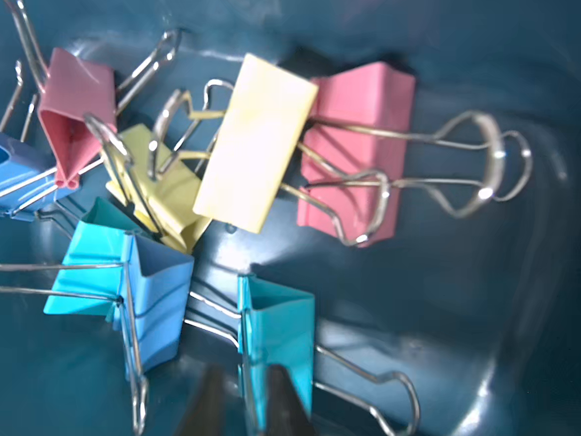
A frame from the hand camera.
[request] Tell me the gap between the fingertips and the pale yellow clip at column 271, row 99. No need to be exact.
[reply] roughly 3 inches
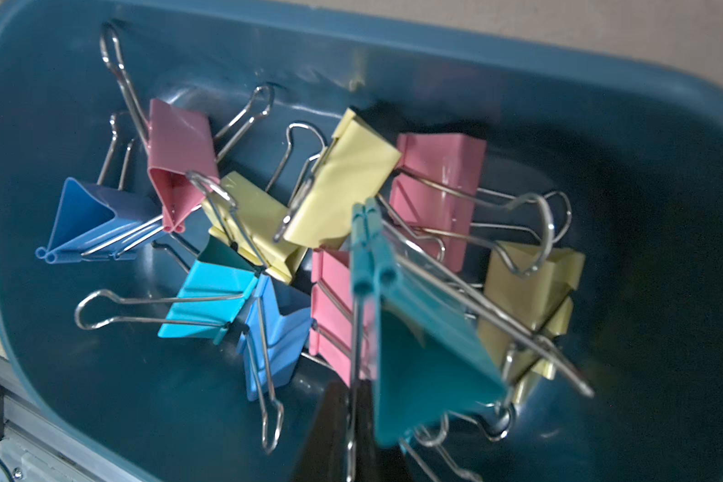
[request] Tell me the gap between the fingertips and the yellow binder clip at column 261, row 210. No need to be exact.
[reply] roughly 3 inches
